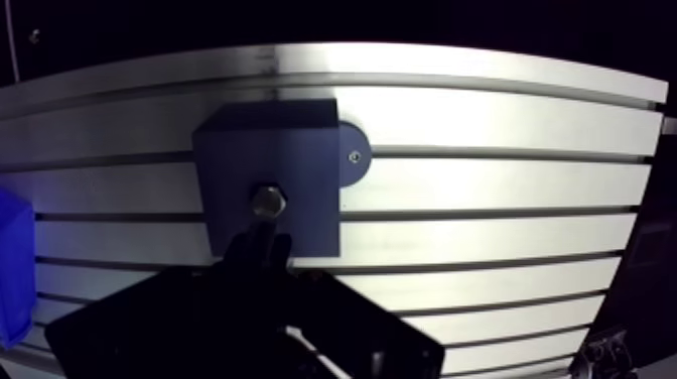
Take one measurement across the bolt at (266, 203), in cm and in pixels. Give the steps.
Actual size ≈ 1.8 cm
Edges: (251, 203), (285, 203)
Size in pixels = 285 − 251 = 34 px
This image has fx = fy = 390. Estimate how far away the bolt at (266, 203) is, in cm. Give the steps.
Depth = focal length × actual size / size in pixels = 390 × 1.8 / 34 = 20.6 cm
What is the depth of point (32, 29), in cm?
21.5
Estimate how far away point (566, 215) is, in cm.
28.8
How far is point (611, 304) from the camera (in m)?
1.637
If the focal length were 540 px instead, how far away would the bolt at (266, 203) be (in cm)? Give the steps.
Depth = focal length × actual size / size in pixels = 540 × 1.8 / 34 = 28.6 cm
